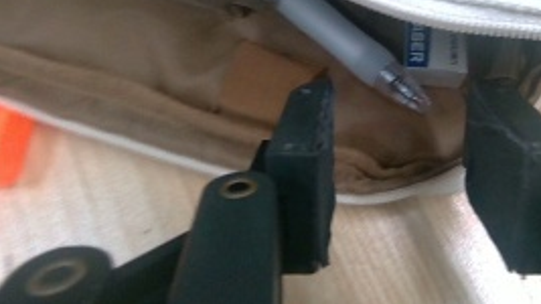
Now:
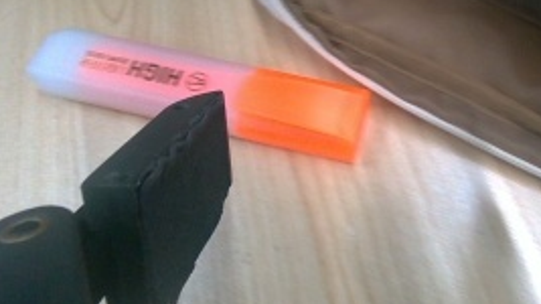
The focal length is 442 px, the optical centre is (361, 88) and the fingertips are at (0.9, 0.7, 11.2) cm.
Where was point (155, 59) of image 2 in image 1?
out of view
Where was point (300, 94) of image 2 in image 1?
out of view
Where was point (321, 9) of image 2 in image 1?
out of view
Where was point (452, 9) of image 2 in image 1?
[114, 7]
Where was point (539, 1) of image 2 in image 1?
out of view
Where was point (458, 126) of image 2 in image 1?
[115, 133]
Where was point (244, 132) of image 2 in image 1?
out of view
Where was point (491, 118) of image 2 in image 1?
[150, 118]
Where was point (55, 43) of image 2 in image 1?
out of view
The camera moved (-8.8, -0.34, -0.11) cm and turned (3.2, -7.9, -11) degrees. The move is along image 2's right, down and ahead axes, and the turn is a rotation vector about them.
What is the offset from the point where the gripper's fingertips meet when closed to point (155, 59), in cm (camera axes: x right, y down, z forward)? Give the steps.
In image 1: out of view, so can't triangulate
Estimated depth ~ 15.1 cm
Right of the camera = (x - centre x) * depth / focal length = (155 - 361) * 15.1 / 442 = -7.0 cm
Down from the camera = (y - centre y) * depth / focal length = (59 - 88) * 15.1 / 442 = -1.0 cm
From the fingertips = (right, down, depth) - fingertips = (-7.0, -1.0, 15.1) - (0.9, 0.7, 11.2) = (-7.9, -1.7, 3.9) cm
Between the fingers? no
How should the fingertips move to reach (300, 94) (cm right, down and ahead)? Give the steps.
In image 1: out of view, so can't triangulate
Estimated depth ~ 14.3 cm
Right of the camera = (x - centre x) * depth / focal length = (300 - 361) * 14.3 / 442 = -2.0 cm
Down from the camera = (y - centre y) * depth / focal length = (94 - 88) * 14.3 / 442 = 0.2 cm
From the fingertips = (right, down, depth) - fingertips = (-2.0, 0.2, 14.3) - (0.9, 0.7, 11.2) = (-2.9, -0.5, 3.1) cm
Between the fingers? no
